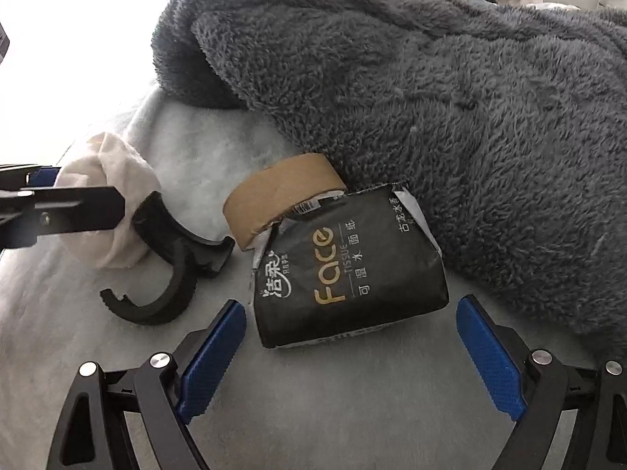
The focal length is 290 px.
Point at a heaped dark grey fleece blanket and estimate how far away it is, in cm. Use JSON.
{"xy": [468, 100], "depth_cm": 11.8}
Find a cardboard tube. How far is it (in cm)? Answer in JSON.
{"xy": [275, 198], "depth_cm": 11.4}
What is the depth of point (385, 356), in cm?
10.7
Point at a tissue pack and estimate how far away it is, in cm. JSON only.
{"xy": [351, 278], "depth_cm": 10.0}
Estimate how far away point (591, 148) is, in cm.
8.8
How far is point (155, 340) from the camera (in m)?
0.095
